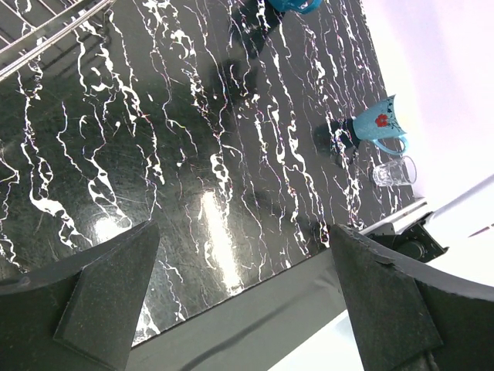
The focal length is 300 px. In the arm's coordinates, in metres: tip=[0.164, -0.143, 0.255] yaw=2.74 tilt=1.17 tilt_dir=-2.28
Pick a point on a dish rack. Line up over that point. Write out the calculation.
Dish rack: at (65, 15)
Where the gripper would land: (119, 239)
Offset right in the picture ≈ -0.086 m
Offset up in the picture ≈ 0.257 m
Picture right, in the arm's axes = (cos(yaw), sin(yaw)) = (cos(2.74), sin(2.74)) = (-0.920, 0.391)
Picture up, in the arm's axes = (-sin(yaw), cos(yaw)) = (-0.391, -0.920)
Move = offset right × picture right + offset up × picture up = -0.086 × (-0.920, 0.391) + 0.257 × (-0.391, -0.920) = (-0.021, -0.270) m
Goal = tip + move = (0.164, -0.143) + (-0.021, -0.270) = (0.143, -0.413) m
Length of the move = √((-0.021)² + (-0.270)²) = 0.271 m
Lined up to begin with (within 0.02 m)? 0.271 ≥ 0.02, so no
